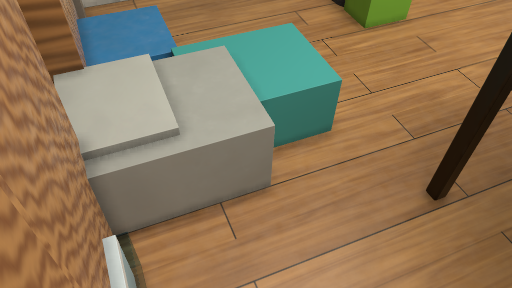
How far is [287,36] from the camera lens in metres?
1.506

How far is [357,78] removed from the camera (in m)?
1.731

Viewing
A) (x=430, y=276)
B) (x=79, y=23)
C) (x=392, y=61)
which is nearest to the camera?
(x=430, y=276)

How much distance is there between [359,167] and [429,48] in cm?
85.8

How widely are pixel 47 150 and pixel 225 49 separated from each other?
83.3cm

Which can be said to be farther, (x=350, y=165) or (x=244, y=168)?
(x=350, y=165)

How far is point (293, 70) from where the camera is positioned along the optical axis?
1366mm

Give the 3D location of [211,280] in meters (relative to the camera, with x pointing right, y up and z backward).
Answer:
(-0.122, -0.374, -1.110)

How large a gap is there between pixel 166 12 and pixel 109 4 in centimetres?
31.5

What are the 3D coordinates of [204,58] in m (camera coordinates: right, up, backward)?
(-0.169, 0.281, -1.335)

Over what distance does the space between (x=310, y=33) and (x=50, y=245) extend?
5.531ft

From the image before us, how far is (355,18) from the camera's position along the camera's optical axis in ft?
6.722

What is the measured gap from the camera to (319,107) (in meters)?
1.391

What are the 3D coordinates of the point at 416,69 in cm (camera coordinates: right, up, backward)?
(70.5, 32.7, -178.2)

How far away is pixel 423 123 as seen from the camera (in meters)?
1.550

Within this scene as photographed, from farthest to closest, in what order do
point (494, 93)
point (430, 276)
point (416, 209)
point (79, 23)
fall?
point (79, 23)
point (416, 209)
point (430, 276)
point (494, 93)

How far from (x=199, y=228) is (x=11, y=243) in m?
0.862

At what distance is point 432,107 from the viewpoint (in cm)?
161.3

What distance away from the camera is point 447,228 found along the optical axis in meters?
1.237

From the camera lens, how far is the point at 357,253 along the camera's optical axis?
1.174 m

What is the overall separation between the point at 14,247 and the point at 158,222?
34.00 inches

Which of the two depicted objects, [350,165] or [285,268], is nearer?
[285,268]
